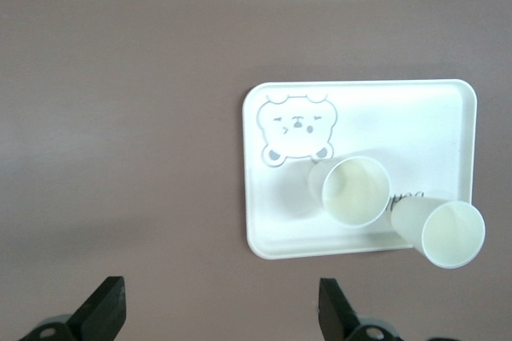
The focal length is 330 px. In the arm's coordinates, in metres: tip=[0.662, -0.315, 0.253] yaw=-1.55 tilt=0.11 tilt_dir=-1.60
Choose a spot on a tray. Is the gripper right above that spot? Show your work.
Tray: at (414, 125)
Spot straight below the gripper: (212, 202)
Error right in the image ≈ 0.267 m
Error up in the image ≈ 0.091 m
Image right, in the arm's axes = (cos(yaw), sin(yaw)) = (cos(-1.55), sin(-1.55)) = (0.021, -1.000)
Image up, in the arm's axes = (-sin(yaw), cos(yaw)) = (1.000, 0.021)
Move = error right · image right + error up · image up = 0.267 · (0.021, -1.000) + 0.091 · (1.000, 0.021) = (0.097, -0.265) m
Target = tip + move = (0.662, -0.315) + (0.097, -0.265) = (0.759, -0.580) m
Length of the move = √(0.097² + (-0.265)²) = 0.282 m
Lined up (within 0.02 m)? 0.282 ≥ 0.02, so no
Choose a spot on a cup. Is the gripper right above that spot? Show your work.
Cup: at (445, 230)
Spot straight below the gripper: (212, 202)
Error right in the image ≈ 0.285 m
Error up in the image ≈ -0.041 m
Image right, in the arm's axes = (cos(yaw), sin(yaw)) = (cos(-1.55), sin(-1.55)) = (0.021, -1.000)
Image up, in the arm's axes = (-sin(yaw), cos(yaw)) = (1.000, 0.021)
Move = error right · image right + error up · image up = 0.285 · (0.021, -1.000) + (-0.041) · (1.000, 0.021) = (-0.035, -0.286) m
Target = tip + move = (0.662, -0.315) + (-0.035, -0.286) = (0.627, -0.601) m
Length of the move = √((-0.035)² + (-0.286)²) = 0.288 m
Lined up (within 0.02 m)? 0.288 ≥ 0.02, so no
